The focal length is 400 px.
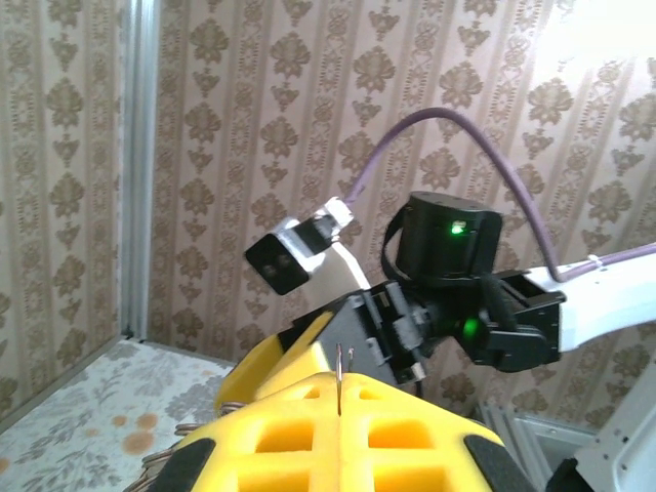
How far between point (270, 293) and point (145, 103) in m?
0.412

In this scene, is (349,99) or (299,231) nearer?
(299,231)

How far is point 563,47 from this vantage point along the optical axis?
60.0 centimetres

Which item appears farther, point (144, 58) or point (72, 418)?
point (144, 58)

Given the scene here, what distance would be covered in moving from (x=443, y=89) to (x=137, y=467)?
27.88 inches

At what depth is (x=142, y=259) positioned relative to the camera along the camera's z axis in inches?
31.16

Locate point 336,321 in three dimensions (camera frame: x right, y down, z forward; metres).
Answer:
(0.003, 0.038, 0.204)

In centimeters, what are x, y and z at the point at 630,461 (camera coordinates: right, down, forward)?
(30.3, 21.8, 40.1)

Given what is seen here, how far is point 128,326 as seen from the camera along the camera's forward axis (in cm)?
83.1

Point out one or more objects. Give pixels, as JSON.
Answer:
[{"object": "keyring", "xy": [338, 361]}]

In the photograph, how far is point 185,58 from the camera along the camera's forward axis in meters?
0.683

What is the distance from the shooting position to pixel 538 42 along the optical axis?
60.3cm

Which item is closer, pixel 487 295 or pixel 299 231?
pixel 299 231

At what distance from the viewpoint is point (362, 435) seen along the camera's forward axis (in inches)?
2.58

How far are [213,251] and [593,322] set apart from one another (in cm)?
63.9

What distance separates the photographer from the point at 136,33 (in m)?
0.656

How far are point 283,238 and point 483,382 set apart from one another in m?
0.671

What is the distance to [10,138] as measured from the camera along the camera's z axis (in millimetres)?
498
